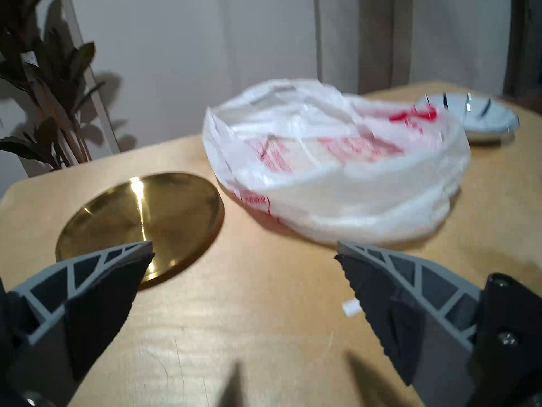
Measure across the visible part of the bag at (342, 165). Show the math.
Real span ≈ 36.1 cm
Opposite edges: (202, 136), (456, 190)
Span in pixels = √((456 - 202)² + (190 - 136)²) = 260 px
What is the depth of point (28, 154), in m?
1.10
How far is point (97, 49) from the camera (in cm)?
140.2
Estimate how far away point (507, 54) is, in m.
2.54
